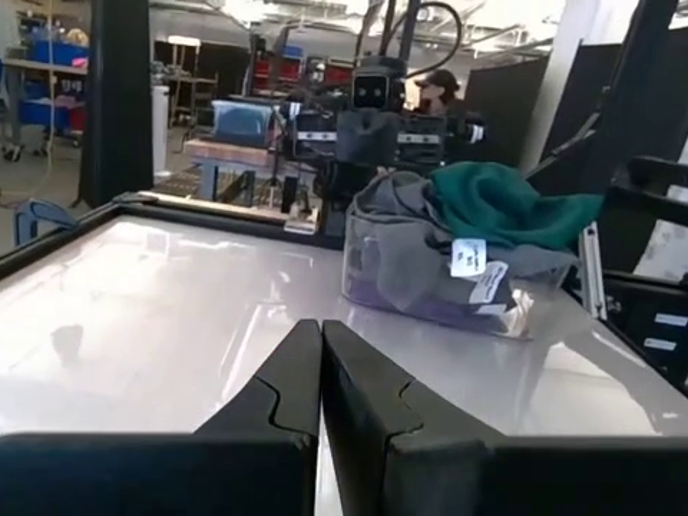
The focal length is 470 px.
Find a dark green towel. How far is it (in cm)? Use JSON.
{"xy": [493, 208], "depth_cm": 49.8}
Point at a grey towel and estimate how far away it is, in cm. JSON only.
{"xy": [397, 237], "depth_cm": 50.6}
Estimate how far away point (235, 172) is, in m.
1.855
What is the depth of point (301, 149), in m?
0.596
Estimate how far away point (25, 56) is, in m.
4.430
